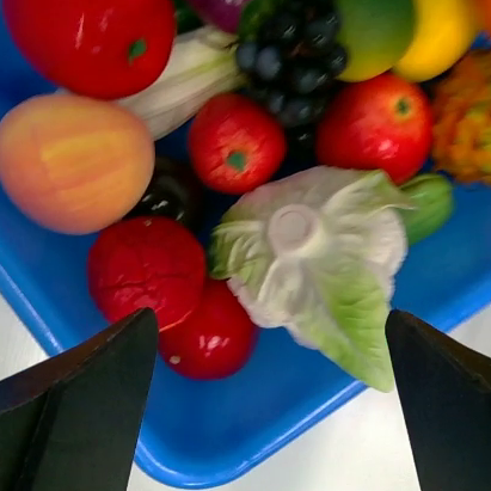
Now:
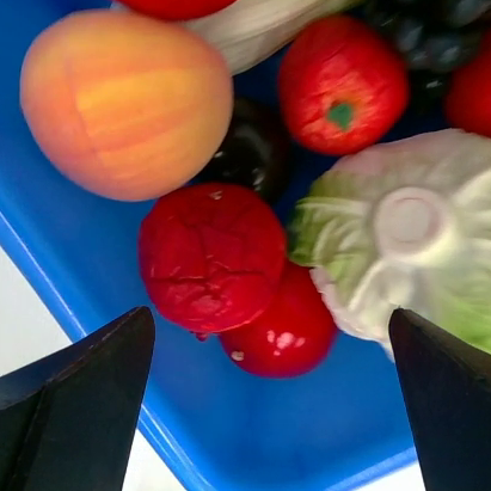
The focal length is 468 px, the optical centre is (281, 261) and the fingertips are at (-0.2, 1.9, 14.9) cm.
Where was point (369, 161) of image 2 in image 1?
[262, 193]
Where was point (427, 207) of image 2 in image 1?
[302, 216]
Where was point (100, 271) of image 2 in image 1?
[58, 287]
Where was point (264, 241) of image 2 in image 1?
[187, 253]
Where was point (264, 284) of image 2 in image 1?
[190, 286]
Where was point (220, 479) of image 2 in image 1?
[170, 458]
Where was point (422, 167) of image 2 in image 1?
[299, 192]
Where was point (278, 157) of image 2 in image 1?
[194, 200]
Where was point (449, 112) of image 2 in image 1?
[318, 156]
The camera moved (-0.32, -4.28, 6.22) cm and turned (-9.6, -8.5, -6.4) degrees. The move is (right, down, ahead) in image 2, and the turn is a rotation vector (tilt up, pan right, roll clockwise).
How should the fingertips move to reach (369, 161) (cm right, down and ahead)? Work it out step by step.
Match in image 1: (262, 193)
Lens distortion: small
With the camera's turn undone = (262, 193) rotated by (9.6, 8.5, 6.4) degrees = (345, 112)
Shift in y = 112 - 161 = -49 px
Pixels from centre = 112 - 261 = -149 px
Depth = (focal length * move down - pixels from centre * move ahead) / shift = (468 * (-4.28) - (-149) * 6.22) / (-49) = (-2003.04 - (-926.78)) / (-49) = -1076.26 / (-49) = 22.0 cm
Right of the camera = (x - centre x) * depth / focal length = (369 - 281) * 22.0 / 468 = 4.1 cm
Down from the camera = (y - centre y) * depth / focal length = (161 - 261) * 22.0 / 468 = -4.7 cm
From the fingertips = (right, down, depth) - fingertips = (4.1, -4.7, 22.0) - (-0.2, 1.9, 14.9) = (4.3, -6.6, 7.1) cm
Between the fingers? no
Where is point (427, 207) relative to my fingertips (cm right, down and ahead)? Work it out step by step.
Match in image 1: (302, 216)
Lens distortion: small
With the camera's turn undone = (302, 216) rotated by (9.6, 8.5, 6.4) degrees = (384, 140)
Shift in y = 140 - 207 = -67 px
Pixels from centre = 140 - 261 = -121 px
Depth = (focal length * move down - pixels from centre * move ahead) / shift = (468 * (-4.28) - (-121) * 6.22) / (-67) = (-2003.04 - (-752.62)) / (-67) = -1250.42 / (-67) = 18.7 cm
Right of the camera = (x - centre x) * depth / focal length = (427 - 281) * 18.7 / 468 = 5.8 cm
Down from the camera = (y - centre y) * depth / focal length = (207 - 261) * 18.7 / 468 = -2.2 cm
From the fingertips = (right, down, depth) - fingertips = (5.8, -2.2, 18.7) - (-0.2, 1.9, 14.9) = (6.0, -4.1, 3.8) cm
Between the fingers? no
